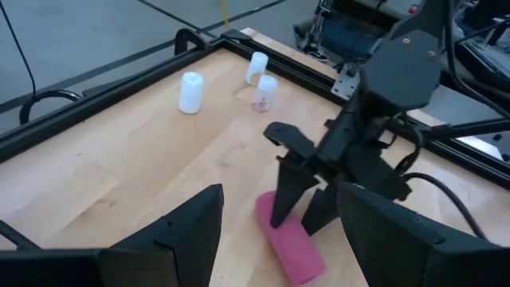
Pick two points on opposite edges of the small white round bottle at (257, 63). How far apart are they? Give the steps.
True size ≈ 6.5 cm
Edge pixels: (251, 83), (261, 52)
Size in pixels = √((261 - 251)² + (83 - 52)²) = 33 px
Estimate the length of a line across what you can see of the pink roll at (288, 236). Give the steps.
True size ≈ 4.2 cm
Edge pixels: (271, 245), (304, 228)
Size in pixels = √((304 - 271)² + (245 - 228)²) = 37 px
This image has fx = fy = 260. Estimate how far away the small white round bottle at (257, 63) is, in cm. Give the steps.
Depth = focal length · true size / size in pixels = 260 · 6.5 / 33 = 51.2 cm
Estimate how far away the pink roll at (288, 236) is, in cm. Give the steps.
Depth = focal length · true size / size in pixels = 260 · 4.2 / 37 = 29.5 cm
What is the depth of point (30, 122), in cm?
31.2
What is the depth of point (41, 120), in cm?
31.9
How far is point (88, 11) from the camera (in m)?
2.315
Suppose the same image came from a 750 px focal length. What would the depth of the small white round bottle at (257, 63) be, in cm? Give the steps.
Depth = focal length · true size / size in pixels = 750 · 6.5 / 33 = 147.7 cm
